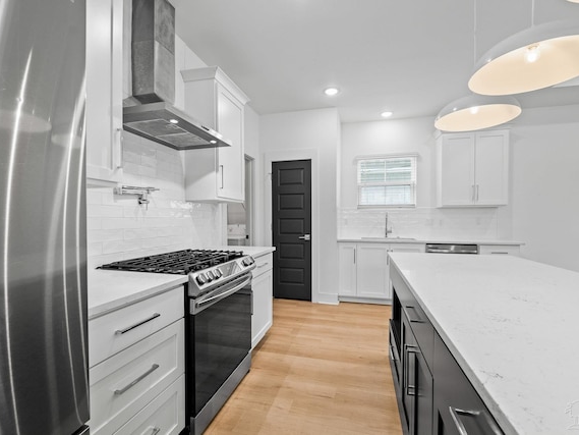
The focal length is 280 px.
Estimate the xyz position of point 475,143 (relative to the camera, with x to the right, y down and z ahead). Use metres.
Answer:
(2.65, -1.05, 3.86)

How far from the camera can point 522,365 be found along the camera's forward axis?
56cm

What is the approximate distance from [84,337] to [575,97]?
213 inches

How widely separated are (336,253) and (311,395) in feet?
7.48

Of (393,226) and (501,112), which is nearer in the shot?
(501,112)

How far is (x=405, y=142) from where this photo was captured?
4470 millimetres

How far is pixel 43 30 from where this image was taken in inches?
29.2

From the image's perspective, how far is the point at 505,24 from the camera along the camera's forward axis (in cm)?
225

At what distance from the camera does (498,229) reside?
4.06 meters

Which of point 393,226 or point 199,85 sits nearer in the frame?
point 199,85

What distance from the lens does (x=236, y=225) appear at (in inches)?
171

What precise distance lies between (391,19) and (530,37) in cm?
156

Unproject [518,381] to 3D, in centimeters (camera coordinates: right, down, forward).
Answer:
(43, 31, 50)

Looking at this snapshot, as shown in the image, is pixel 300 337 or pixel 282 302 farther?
pixel 282 302

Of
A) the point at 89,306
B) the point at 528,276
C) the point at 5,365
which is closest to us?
the point at 5,365

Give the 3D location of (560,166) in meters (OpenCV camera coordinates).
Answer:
(3.83, -0.72, 3.82)

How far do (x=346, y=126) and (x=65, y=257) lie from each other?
456cm

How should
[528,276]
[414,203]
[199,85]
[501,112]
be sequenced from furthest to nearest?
[414,203], [199,85], [501,112], [528,276]

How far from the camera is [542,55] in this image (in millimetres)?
1217

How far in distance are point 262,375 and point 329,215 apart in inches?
95.3

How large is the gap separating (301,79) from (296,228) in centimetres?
205

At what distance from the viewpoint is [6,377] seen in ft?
2.19

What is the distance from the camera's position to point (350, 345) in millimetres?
2749
